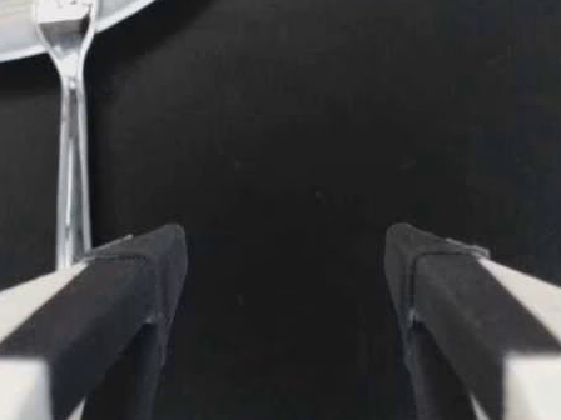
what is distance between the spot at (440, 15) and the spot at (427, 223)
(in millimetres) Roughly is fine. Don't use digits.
seventy-nine millimetres
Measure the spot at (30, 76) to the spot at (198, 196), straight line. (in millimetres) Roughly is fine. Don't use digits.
eighty-five millimetres
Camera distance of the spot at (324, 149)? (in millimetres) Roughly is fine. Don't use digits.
two hundred ninety-three millimetres
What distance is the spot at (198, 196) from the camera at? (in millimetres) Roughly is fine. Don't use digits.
two hundred ninety-four millimetres
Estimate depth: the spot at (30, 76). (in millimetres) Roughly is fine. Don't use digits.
three hundred fifteen millimetres
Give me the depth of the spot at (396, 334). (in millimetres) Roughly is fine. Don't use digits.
two hundred seventy-five millimetres
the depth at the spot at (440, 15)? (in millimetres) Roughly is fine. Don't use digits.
three hundred one millimetres
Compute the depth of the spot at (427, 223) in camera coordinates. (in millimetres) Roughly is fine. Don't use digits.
two hundred eighty-two millimetres
